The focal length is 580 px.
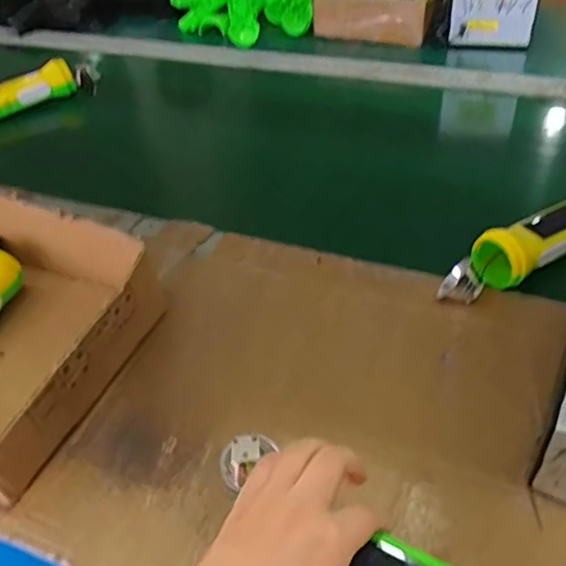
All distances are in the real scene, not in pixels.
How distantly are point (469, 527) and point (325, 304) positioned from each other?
0.716 ft

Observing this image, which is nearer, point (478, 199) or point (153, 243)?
point (153, 243)

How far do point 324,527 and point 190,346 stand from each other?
249mm

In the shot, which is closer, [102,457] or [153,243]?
[102,457]

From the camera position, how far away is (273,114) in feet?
6.447

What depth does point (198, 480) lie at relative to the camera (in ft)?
1.383

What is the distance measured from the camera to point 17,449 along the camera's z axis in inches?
15.75

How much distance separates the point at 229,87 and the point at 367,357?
1514 millimetres

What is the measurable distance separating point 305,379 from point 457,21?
0.673m

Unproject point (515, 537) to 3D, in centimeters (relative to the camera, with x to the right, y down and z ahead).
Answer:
(14.9, 16.3, 37.6)

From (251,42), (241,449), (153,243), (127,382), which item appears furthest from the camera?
(251,42)

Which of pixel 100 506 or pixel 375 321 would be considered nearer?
pixel 100 506

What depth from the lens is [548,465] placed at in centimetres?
36.6

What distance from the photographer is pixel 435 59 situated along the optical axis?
36.08 inches

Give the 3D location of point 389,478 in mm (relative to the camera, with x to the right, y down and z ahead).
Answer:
(75, 136, 409)

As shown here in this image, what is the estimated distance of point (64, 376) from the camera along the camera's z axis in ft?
1.394

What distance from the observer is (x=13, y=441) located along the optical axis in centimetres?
39.3

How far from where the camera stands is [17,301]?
0.558 m

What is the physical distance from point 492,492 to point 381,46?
29.92 inches

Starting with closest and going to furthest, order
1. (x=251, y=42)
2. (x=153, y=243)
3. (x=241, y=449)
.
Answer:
1. (x=241, y=449)
2. (x=153, y=243)
3. (x=251, y=42)

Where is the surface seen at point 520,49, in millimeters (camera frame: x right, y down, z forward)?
(372, -365, 896)

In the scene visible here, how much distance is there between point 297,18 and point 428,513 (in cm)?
87.5

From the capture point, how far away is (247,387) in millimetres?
473
